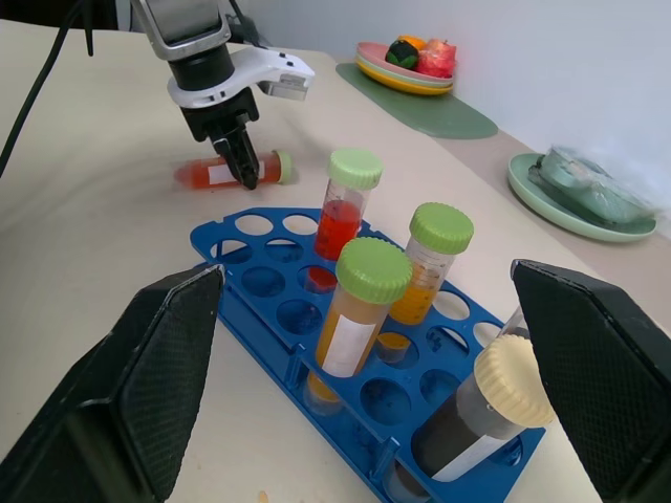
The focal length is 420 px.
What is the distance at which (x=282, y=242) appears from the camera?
0.324m

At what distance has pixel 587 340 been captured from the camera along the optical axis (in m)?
0.072

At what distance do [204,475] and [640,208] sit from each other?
1.873ft

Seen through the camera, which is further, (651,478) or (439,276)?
(439,276)

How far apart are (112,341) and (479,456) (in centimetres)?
16.9

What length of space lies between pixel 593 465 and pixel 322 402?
193mm

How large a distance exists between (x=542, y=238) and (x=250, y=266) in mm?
366

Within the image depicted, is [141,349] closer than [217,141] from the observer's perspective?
Yes

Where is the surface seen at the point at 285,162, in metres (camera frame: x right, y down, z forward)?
(-0.046, -0.091, 0.427)

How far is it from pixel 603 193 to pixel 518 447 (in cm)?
39.4

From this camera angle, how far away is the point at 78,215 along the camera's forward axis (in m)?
0.342

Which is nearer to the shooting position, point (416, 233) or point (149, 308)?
point (149, 308)

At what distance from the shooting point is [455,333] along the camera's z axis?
281 millimetres

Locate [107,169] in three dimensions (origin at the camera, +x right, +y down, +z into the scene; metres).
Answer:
(-0.217, -0.079, 0.398)

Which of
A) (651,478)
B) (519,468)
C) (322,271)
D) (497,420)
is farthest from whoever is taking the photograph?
(322,271)

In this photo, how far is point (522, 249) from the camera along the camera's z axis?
0.455 metres

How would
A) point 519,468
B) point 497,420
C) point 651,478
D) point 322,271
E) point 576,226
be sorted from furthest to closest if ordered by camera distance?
point 576,226 → point 322,271 → point 519,468 → point 497,420 → point 651,478

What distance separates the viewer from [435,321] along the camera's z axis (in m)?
0.283

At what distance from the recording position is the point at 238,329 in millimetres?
277

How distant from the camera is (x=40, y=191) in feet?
1.160

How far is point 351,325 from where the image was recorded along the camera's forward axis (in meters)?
0.204

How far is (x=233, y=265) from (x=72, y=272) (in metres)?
0.124

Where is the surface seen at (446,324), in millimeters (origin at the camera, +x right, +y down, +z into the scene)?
(80, 51, 282)
